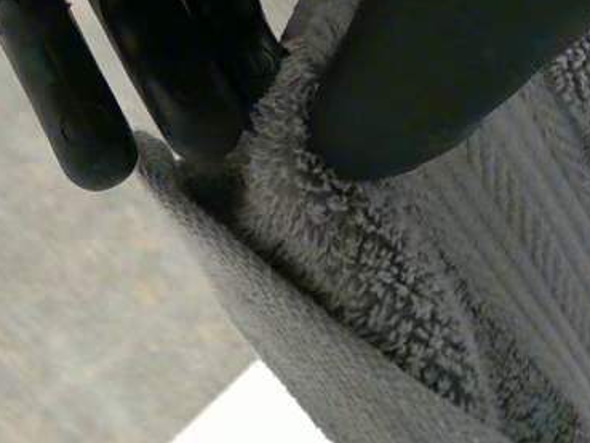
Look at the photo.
lens-to-point (269, 397) distance (mm): 681
range to point (128, 266) (mm): 713
camera-to-point (85, 416) distance (mm): 710
Euclidean point (43, 299)–point (159, 258) (mm): 132
point (151, 391) depth value (mm): 727
